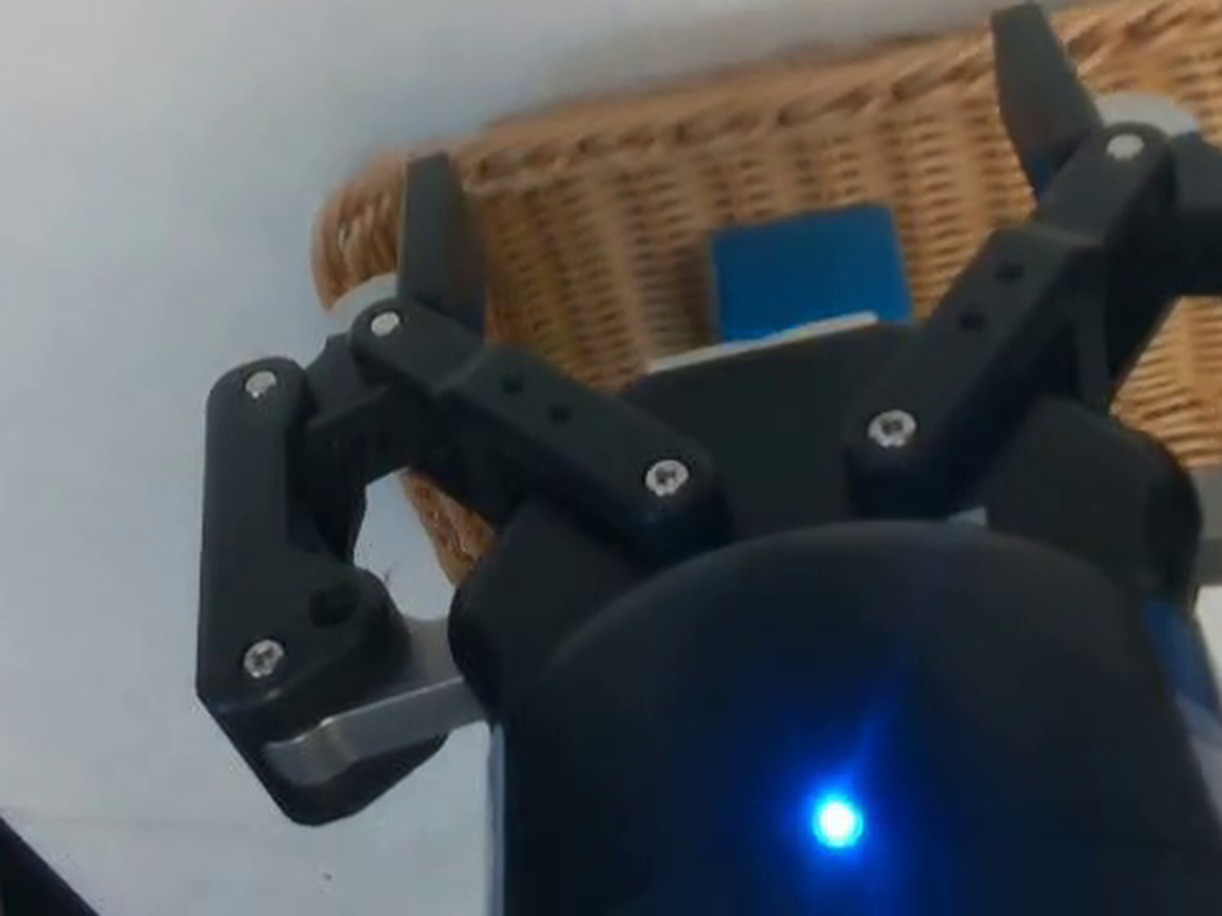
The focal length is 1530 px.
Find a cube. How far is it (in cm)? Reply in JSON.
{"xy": [810, 266], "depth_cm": 41.8}
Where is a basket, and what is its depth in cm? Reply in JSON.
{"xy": [560, 231], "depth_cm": 44.4}
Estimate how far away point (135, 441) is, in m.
0.53
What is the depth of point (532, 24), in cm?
41.5
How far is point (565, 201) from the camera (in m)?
0.44
